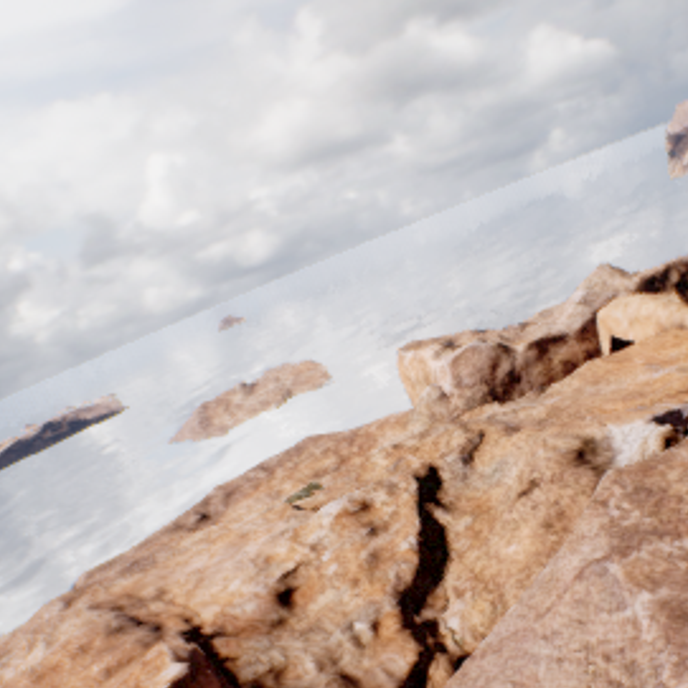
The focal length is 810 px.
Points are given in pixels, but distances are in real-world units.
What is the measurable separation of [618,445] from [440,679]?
1485 cm

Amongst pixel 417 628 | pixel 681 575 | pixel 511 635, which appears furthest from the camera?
pixel 417 628

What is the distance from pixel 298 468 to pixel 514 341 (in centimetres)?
2433

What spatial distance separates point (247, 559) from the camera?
46.1m

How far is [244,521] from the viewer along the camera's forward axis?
179 feet

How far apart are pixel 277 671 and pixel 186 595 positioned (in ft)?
43.3

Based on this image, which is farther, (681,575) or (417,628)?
(417,628)

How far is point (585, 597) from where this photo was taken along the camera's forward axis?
26408 millimetres

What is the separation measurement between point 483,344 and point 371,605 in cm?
4074

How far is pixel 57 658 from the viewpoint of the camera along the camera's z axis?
122 ft

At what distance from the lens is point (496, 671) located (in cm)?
2771

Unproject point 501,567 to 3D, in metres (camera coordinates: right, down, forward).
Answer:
(7.16, 10.24, 35.28)

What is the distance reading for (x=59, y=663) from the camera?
3659 cm

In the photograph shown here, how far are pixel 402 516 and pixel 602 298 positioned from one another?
41314 mm

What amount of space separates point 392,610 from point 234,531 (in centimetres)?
2054

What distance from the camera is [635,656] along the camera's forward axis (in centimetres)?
2218

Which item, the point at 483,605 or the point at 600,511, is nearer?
the point at 600,511

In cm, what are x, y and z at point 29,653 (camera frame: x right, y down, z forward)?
(-1588, 1616, 4284)

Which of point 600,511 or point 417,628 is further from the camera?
point 417,628

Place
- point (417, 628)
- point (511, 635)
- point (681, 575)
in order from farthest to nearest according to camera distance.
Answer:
point (417, 628)
point (511, 635)
point (681, 575)

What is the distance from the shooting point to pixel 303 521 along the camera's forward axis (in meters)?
49.6

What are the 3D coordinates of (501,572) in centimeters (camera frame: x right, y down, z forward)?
(710, 1040, 3500)

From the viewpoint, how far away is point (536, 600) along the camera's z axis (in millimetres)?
29558
